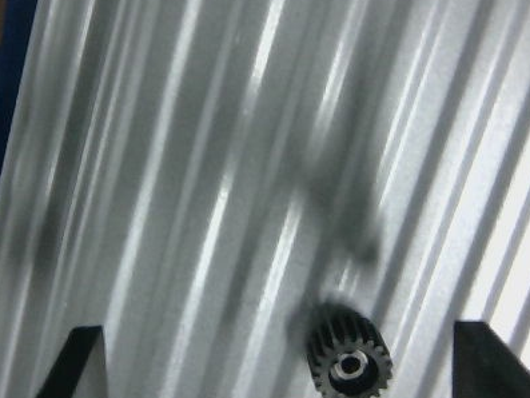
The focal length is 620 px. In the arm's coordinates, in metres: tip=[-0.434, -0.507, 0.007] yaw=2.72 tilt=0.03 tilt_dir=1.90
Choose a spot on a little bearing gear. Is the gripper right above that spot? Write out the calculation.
Little bearing gear: at (350, 359)
Spot straight below the gripper: (272, 324)
Error right in the image ≈ 0.020 m
Error up in the image ≈ -0.008 m
Image right, in the arm's axes = (cos(yaw), sin(yaw)) = (cos(2.72), sin(2.72)) = (-0.912, 0.409)
Image up, in the arm's axes = (-sin(yaw), cos(yaw)) = (-0.409, -0.912)
Move = error right × image right + error up × image up = 0.020 × (-0.912, 0.409) + (-0.008) × (-0.409, -0.912) = (-0.015, 0.015) m
Goal = tip + move = (-0.434, -0.507) + (-0.015, 0.015) = (-0.449, -0.492) m
Distance to move = √((-0.015)² + 0.015²) = 0.021 m
Lined up (within 0.02 m)? 0.021 ≥ 0.02, so no
